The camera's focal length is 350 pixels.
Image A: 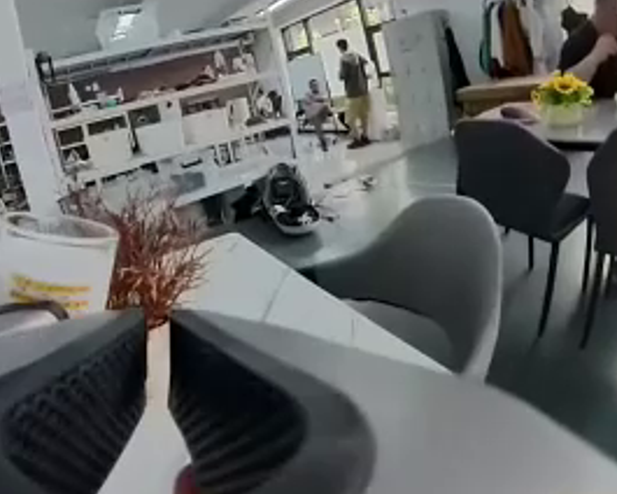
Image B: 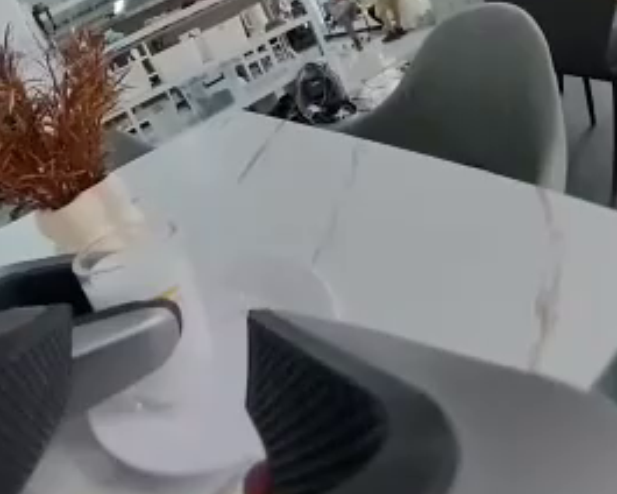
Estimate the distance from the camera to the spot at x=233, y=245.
0.29 metres
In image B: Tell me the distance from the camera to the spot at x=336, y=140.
0.38 metres
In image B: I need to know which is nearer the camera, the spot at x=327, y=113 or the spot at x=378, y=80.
The spot at x=327, y=113
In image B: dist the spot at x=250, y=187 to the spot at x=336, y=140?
0.11 metres
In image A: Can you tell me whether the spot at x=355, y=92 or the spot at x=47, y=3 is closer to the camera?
The spot at x=47, y=3
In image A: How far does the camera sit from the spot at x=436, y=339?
0.80 metres
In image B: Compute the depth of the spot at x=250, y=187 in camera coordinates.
0.36 metres
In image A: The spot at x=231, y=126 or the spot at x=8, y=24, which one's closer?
The spot at x=8, y=24
